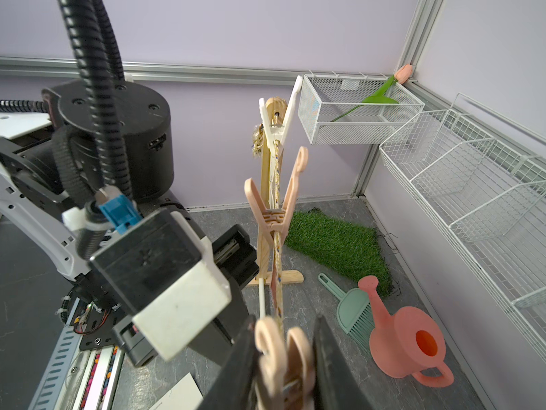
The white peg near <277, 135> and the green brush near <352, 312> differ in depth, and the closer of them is the white peg.
